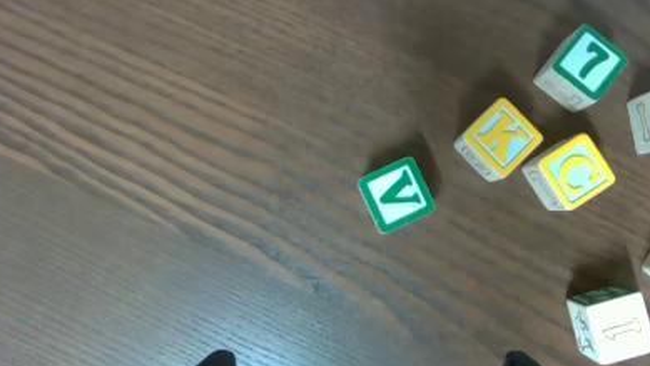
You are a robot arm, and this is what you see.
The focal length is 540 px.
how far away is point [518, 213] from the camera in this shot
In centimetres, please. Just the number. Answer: 29.3
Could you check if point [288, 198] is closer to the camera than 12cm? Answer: no
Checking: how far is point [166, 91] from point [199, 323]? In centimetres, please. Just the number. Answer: 13.0
